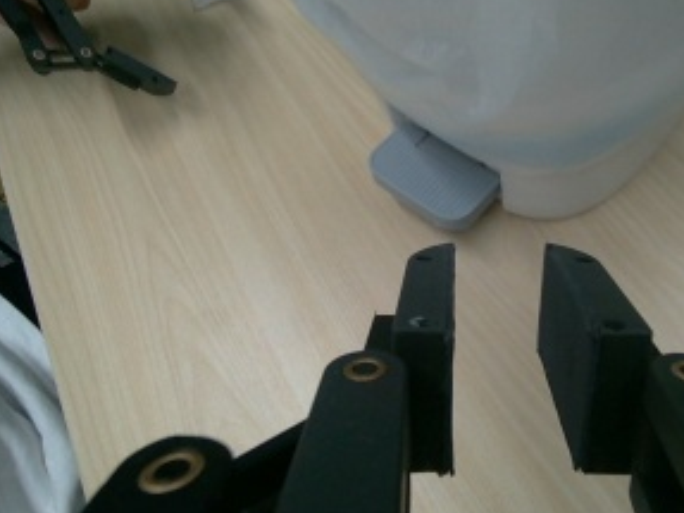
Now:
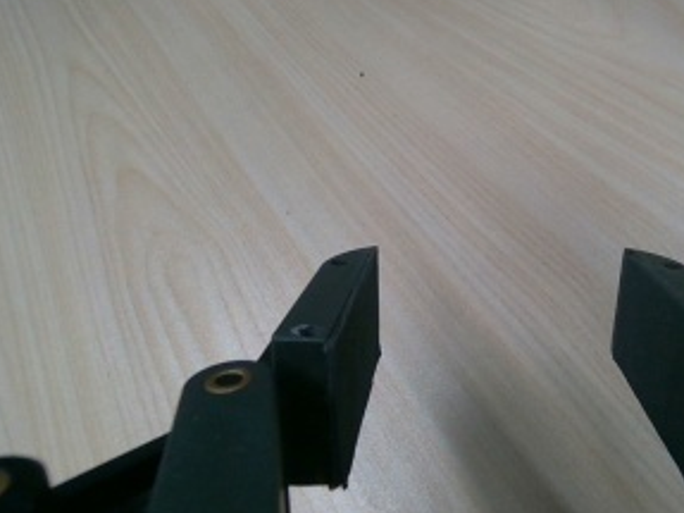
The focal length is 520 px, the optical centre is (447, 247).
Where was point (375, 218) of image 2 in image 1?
hidden
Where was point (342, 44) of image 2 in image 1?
[362, 275]
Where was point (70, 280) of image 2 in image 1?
hidden
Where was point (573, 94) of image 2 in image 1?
[516, 364]
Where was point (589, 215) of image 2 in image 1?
[512, 466]
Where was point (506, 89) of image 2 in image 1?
[473, 349]
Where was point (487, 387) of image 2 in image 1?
out of view
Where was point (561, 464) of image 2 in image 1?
out of view
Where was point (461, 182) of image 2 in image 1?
hidden
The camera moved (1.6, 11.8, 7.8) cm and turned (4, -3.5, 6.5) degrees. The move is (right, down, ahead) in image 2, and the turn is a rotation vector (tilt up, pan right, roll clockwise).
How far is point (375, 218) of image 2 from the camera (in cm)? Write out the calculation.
In image 1: hidden, so can't triangulate
Depth ~ 15.8 cm
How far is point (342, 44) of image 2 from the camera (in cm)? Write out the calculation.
In image 1: (362, 275)
Lens distortion: small
Corrected for the turn = (362, 275) rotated by (-4, 3.5, -6.5) degrees = (400, 319)
Disparity in y = 319 - 44 = 275 px
Pixels from centre = 319 - 247 = 72 px
Depth = (focal length * move down - pixels from centre * move ahead) / disparity = (520 * 11.8 - 72 * 7.8) / 275 = (6136 - 561.6) / 275 = 5574.4 / 275 = 20.3 cm
